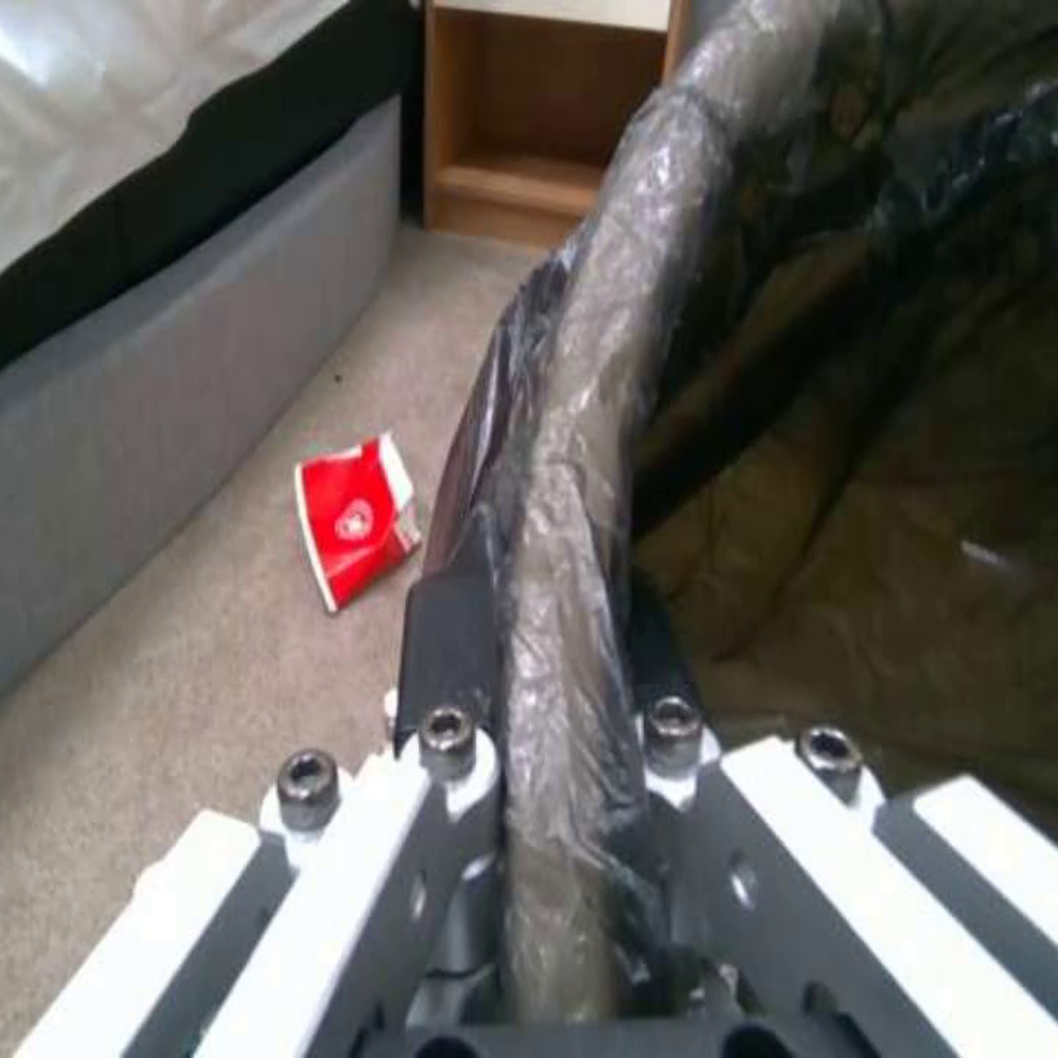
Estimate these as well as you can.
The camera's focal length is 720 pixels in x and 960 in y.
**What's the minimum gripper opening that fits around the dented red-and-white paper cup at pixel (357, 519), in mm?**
106 mm

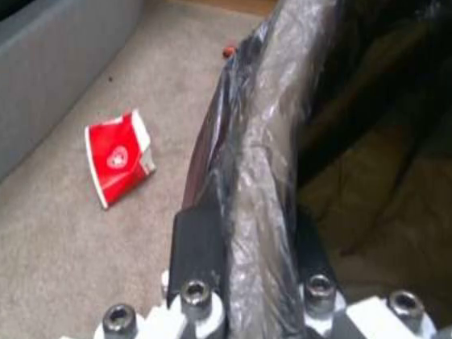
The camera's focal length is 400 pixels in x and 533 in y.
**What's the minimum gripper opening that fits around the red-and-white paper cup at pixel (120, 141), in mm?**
101 mm

